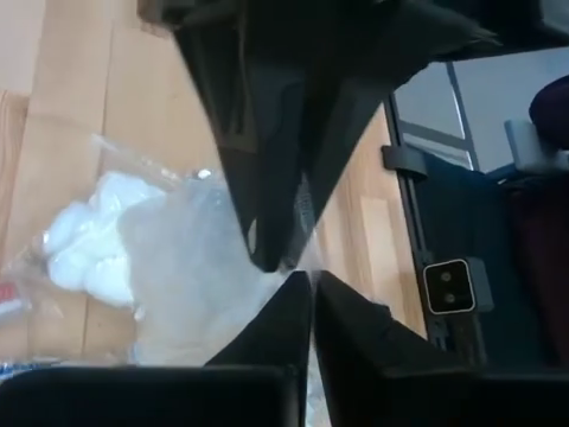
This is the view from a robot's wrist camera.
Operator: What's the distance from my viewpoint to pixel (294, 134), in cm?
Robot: 9.8 centimetres
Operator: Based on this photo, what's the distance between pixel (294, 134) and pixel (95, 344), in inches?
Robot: 7.3 inches
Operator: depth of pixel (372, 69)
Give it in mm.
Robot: 98 millimetres
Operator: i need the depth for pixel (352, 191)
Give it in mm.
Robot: 356 millimetres
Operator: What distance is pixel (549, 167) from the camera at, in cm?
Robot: 71.2 centimetres
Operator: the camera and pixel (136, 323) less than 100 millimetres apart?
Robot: no
